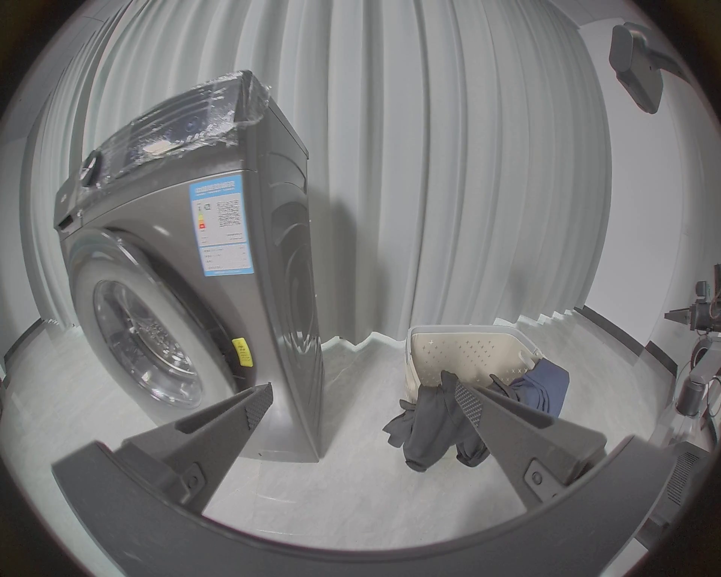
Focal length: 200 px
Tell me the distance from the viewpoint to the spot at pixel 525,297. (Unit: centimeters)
98.1

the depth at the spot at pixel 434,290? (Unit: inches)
35.3

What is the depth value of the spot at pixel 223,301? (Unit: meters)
0.218

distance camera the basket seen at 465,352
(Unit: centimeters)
56.4

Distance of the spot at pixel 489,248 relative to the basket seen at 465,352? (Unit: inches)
23.5

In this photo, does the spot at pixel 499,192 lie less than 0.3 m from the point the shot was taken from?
nope

